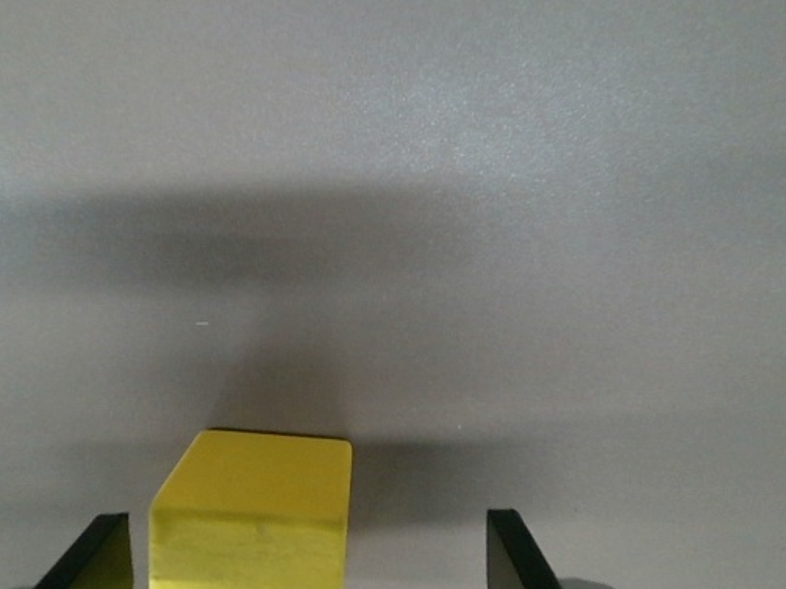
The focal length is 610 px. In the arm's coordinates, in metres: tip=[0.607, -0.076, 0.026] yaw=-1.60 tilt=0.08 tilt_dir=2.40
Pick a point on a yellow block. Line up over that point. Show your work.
Yellow block: pixel (255, 552)
Spot straight below the gripper: (309, 522)
Error right in the picture ≈ -0.012 m
Error up in the picture ≈ 0.002 m
Picture right, in the arm's axes = (cos(yaw), sin(yaw)) = (cos(-1.60), sin(-1.60)) = (-0.029, -1.000)
Picture up, in the arm's axes = (-sin(yaw), cos(yaw)) = (1.000, -0.029)
Move = error right × picture right + error up × picture up = -0.012 × (-0.029, -1.000) + 0.002 × (1.000, -0.029) = (0.002, 0.012) m
Goal = tip + move = (0.607, -0.076) + (0.002, 0.012) = (0.609, -0.064) m
Length of the move = √(0.002² + 0.012²) = 0.012 m
Lined up before moving (within 0.02 m)? 0.012 < 0.02, so yes
